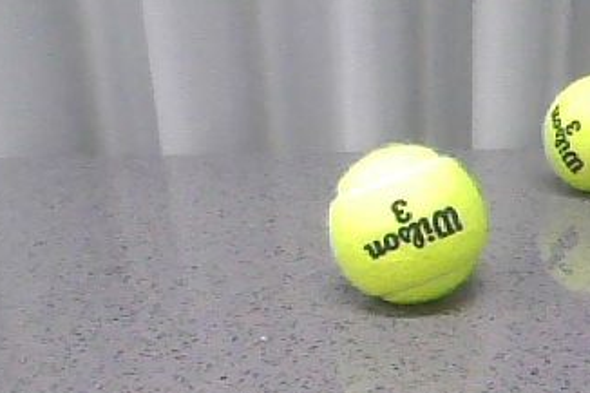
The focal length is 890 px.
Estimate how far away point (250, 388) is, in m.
0.315
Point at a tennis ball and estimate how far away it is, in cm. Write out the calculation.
Pixel: (406, 223)
Endpoints: (408, 145), (408, 303)
Size in pixels = 303 - 145 = 158 px
True size ≈ 6.3 cm
Depth = focal length × true size / size in pixels = 890 × 6.3 / 158 = 35.5 cm
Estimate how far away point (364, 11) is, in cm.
57.4
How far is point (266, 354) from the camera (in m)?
0.340
